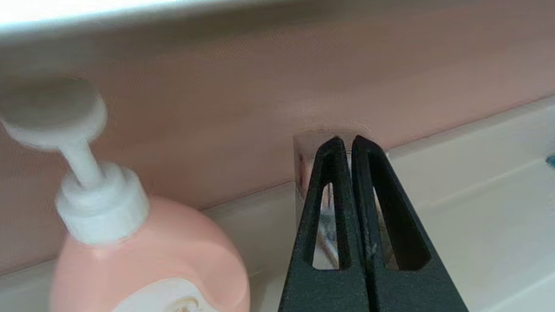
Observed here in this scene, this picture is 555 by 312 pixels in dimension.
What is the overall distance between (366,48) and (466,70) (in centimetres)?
10.7

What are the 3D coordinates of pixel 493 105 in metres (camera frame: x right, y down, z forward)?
(0.202, -0.047, 0.355)

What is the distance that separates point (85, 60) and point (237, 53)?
0.081m

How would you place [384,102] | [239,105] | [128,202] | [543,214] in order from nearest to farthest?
[128,202], [239,105], [384,102], [543,214]

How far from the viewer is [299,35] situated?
247 mm

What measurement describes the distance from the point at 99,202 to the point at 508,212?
36.2 centimetres

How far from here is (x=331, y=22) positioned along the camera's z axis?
250 millimetres

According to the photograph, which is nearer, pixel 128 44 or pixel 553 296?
pixel 128 44

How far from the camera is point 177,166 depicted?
271 mm

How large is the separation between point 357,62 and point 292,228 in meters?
0.142

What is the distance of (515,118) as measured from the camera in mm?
360

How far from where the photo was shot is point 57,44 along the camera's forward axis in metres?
0.204

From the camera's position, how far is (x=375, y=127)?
0.319m

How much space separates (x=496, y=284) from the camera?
0.316 metres

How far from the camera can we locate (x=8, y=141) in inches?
8.65

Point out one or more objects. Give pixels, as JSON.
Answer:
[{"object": "faucet", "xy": [301, 163]}]

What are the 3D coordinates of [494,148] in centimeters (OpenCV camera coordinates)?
(21.5, -0.8, 37.3)

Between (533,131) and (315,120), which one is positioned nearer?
(315,120)
